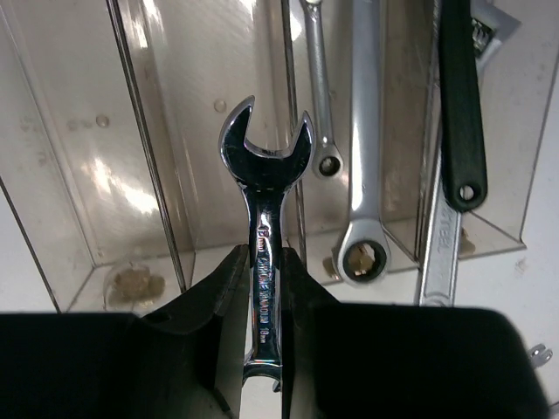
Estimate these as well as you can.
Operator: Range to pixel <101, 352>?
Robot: 3.2 cm
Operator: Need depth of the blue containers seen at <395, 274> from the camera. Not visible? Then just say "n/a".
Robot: n/a
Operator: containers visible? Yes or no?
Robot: yes
